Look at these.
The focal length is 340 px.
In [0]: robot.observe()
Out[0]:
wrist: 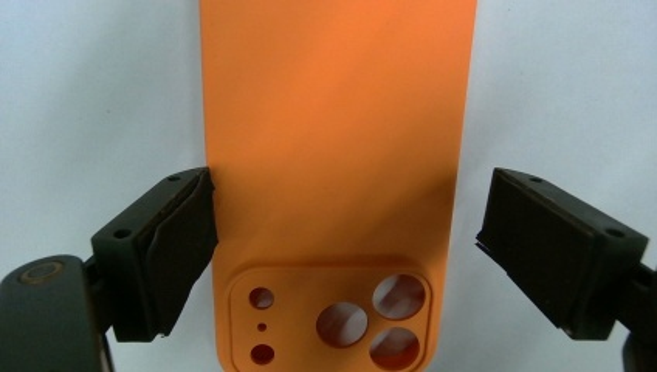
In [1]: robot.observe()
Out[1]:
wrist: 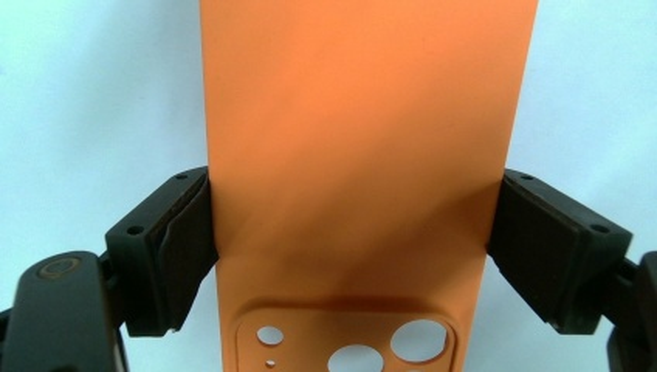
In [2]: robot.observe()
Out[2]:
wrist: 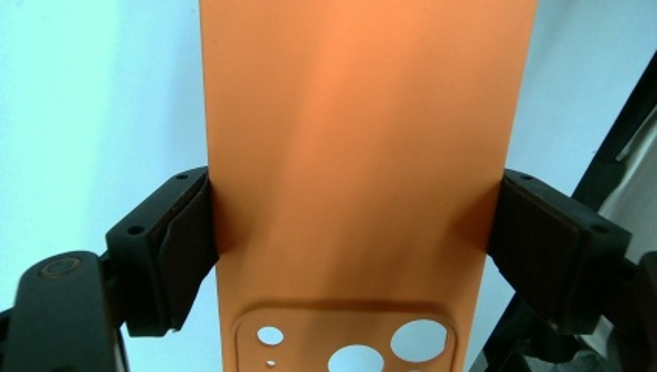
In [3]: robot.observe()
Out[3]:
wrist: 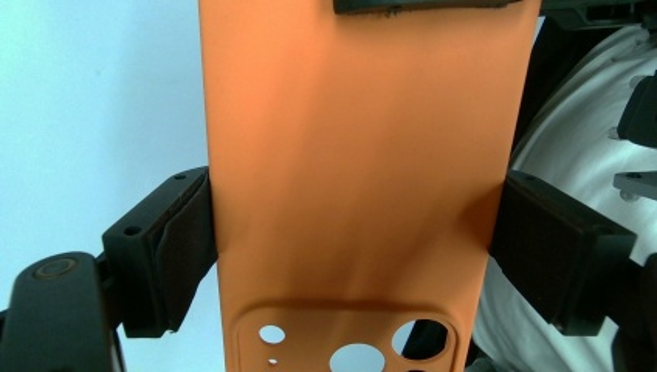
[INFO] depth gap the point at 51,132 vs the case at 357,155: 11cm.
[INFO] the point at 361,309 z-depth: 9cm.
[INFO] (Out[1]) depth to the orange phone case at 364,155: 8cm.
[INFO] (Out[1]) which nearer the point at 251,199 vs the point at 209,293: The point at 251,199.
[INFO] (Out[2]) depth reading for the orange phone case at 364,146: 8cm.
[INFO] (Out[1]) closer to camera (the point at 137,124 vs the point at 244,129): The point at 244,129.
